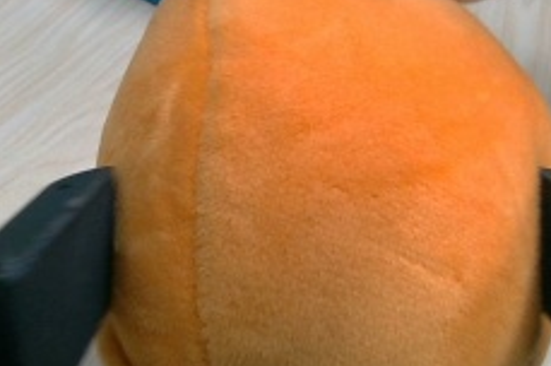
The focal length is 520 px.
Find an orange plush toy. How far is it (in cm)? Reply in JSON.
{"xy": [333, 140], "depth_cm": 7.6}
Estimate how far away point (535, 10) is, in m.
0.357
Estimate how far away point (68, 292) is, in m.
0.070
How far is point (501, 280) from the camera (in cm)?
8.0
